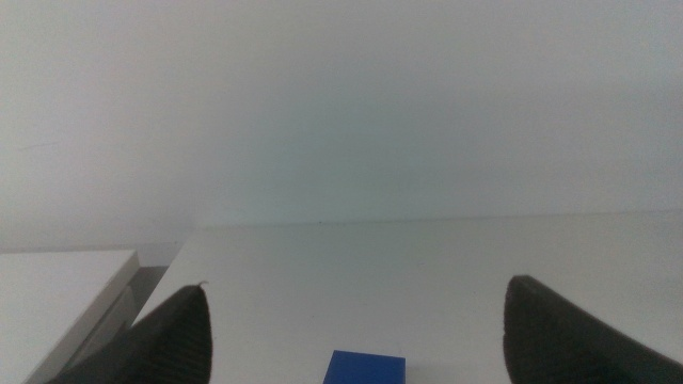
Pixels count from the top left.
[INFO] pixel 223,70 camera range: 0.575 m
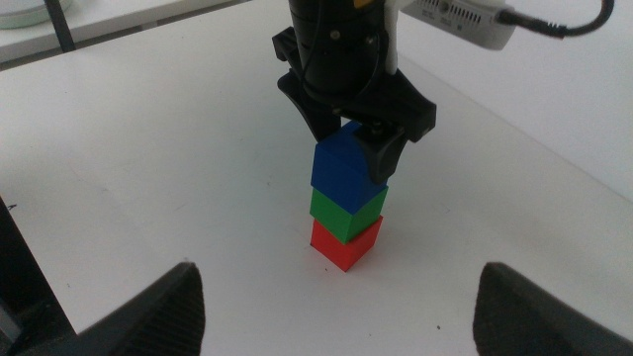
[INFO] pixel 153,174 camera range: 0.514 m
